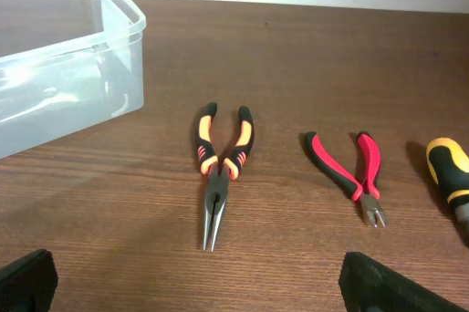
Camera distance of the container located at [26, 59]?
A: 22 cm B: 37 cm C: 62 cm D: 103 cm
=> A
my fingertips and the yellow-and-black handled screwdriver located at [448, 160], less than 60 cm apart?
A: No B: Yes
=> B
Up or down in my own frame, to aim at the container?
A: up B: down
=> A
The container, left of the hand or right of it?
A: left B: right
=> A
